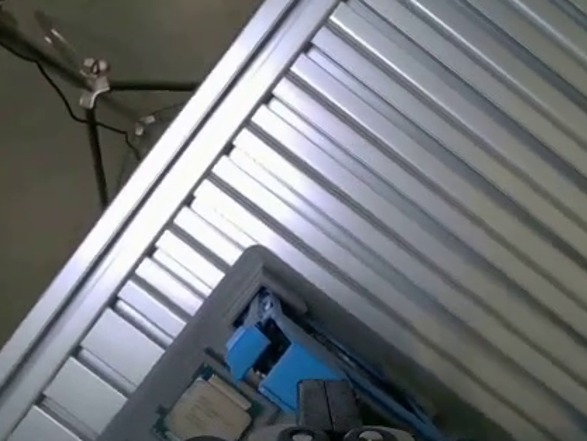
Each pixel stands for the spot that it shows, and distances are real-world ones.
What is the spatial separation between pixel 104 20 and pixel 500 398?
116.1cm

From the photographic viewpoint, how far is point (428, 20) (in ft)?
1.16

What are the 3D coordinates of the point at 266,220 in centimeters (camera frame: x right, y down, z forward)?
(-1.7, 0.0, 35.0)

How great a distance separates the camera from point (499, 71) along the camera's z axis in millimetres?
354

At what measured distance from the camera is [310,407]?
13.0 cm

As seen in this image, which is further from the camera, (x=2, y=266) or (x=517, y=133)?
(x=2, y=266)

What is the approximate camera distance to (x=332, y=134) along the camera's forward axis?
351mm

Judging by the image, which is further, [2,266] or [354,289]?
[2,266]

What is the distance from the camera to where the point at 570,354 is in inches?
14.03

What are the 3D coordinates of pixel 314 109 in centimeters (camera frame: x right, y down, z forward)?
(1.3, -7.0, 35.1)

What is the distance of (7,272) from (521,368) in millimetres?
1140

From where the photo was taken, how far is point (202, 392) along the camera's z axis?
12.89 inches

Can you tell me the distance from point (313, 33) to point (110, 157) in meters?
0.87

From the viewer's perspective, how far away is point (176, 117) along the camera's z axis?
13.73 inches

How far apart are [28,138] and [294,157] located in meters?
1.03

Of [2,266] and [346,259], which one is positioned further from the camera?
[2,266]

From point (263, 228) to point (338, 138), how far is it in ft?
0.24

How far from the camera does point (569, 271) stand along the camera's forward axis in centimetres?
35.6

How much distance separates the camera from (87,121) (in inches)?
34.80

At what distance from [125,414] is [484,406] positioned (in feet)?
0.75

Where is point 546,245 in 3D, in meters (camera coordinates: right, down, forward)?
(0.162, 0.016, 0.356)
